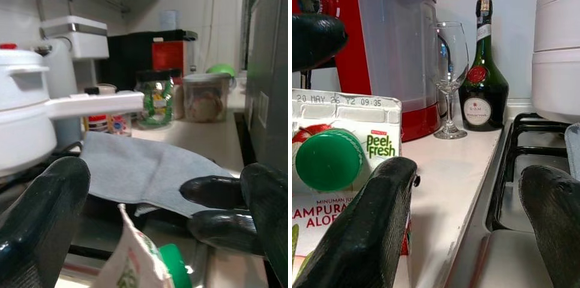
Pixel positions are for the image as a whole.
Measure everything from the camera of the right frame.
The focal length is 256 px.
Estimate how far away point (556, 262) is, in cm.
7.6
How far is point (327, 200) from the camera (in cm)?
12.4
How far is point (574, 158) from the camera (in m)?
0.219
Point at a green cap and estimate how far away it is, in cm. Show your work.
Position in the image: (329, 158)
Edge pixels: (316, 135), (343, 189)
Span in the image = √((343 - 316)² + (189 - 135)²) = 60 px
True span ≈ 2.8 cm
Distance = focal length × true span / span in the image = 256 × 2.8 / 60 = 11.9 cm
